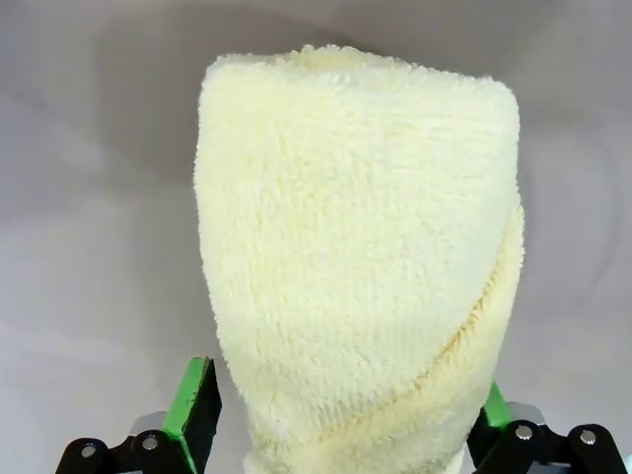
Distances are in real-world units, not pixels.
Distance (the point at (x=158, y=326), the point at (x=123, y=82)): 9.0 centimeters
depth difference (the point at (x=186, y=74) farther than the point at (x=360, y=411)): 3.2 centimeters
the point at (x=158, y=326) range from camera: 15.3 centimeters
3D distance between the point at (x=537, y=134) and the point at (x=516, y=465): 11.1 centimeters
